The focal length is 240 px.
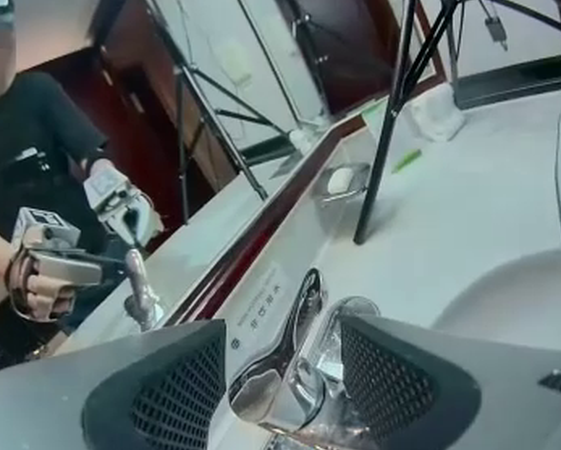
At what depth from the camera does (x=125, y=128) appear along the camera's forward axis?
1.289m

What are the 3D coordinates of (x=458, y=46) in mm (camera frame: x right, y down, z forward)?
(365, -355, 346)

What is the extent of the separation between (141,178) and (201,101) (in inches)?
43.42

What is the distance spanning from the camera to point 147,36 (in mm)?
1052

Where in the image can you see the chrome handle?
(275,377)

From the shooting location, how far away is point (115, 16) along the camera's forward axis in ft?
3.073

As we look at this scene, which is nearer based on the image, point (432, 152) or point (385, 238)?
point (385, 238)

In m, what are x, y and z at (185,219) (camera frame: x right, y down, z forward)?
(-0.331, -0.016, 0.812)

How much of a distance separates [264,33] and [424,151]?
618mm

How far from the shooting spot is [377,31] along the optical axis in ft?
1.850

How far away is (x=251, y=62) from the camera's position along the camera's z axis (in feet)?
2.356

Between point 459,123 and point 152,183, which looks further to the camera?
point 152,183

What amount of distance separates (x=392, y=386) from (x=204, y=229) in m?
0.693

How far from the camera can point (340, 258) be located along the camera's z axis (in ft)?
1.195

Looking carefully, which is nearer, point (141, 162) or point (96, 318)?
point (96, 318)

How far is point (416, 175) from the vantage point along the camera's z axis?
43.6cm

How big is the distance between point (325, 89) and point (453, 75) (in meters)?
0.381

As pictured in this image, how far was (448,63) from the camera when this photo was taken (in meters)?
0.467
